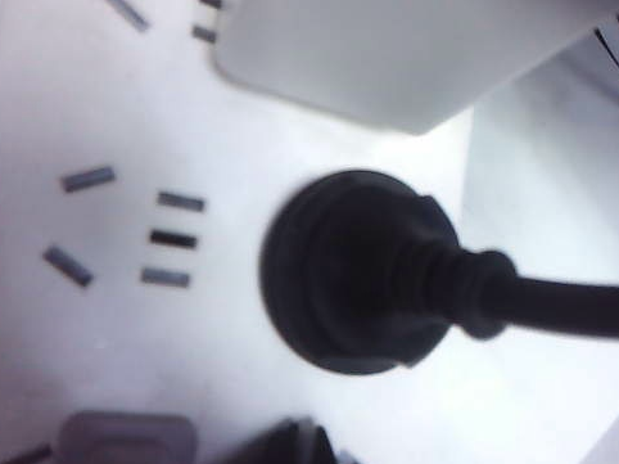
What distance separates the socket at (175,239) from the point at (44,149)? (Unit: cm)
2.4 centimeters
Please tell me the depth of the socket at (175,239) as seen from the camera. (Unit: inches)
3.9 inches
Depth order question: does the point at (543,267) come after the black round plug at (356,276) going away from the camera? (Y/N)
Y
